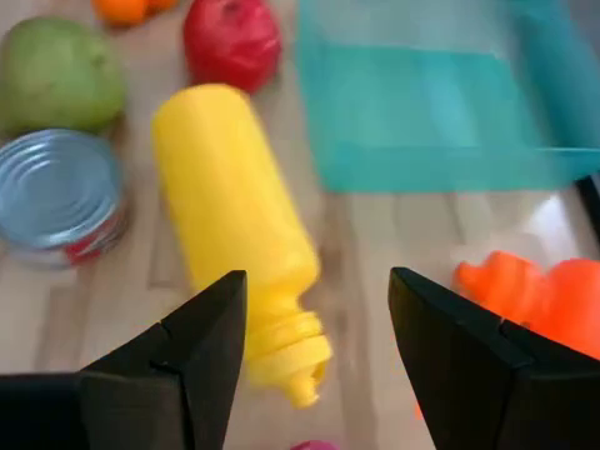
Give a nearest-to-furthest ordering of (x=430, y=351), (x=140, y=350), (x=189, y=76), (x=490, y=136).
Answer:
(x=140, y=350), (x=430, y=351), (x=189, y=76), (x=490, y=136)

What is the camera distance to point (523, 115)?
1.334 ft

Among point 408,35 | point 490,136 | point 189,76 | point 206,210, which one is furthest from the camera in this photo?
point 408,35

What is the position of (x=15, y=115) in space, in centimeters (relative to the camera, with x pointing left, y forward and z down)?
(17.6, 24.4, -6.8)

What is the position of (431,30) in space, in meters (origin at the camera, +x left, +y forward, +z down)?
(-0.140, 0.434, -0.206)

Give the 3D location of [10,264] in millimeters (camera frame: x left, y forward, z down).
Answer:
(180, 246, 25)

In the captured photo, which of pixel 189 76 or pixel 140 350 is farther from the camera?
pixel 189 76

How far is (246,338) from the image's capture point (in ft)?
0.700

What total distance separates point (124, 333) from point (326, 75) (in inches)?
10.91

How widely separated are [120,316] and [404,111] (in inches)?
11.49

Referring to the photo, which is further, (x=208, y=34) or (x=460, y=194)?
(x=460, y=194)

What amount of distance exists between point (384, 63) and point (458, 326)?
0.375 m

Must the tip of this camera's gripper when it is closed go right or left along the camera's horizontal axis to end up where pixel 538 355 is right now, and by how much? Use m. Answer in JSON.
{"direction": "right", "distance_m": 0.029}

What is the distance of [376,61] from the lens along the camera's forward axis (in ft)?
1.309

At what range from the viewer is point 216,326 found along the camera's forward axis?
75 millimetres

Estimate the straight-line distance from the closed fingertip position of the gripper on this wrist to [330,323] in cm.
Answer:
17.2

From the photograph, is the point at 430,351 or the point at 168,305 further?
the point at 168,305

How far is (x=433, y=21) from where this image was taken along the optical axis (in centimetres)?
44.0

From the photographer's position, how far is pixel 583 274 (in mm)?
261

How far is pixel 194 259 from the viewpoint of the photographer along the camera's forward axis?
0.226 m

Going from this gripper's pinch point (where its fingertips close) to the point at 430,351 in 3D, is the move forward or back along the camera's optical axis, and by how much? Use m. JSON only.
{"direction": "back", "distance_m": 0.025}

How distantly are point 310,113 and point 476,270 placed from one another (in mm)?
171

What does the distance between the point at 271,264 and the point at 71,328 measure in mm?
132

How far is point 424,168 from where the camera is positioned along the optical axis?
0.967 ft

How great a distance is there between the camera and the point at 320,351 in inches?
8.16

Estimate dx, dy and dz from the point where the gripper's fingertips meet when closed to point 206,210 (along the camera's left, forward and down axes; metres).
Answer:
(0.058, 0.113, -0.026)

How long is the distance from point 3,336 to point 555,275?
0.343 metres
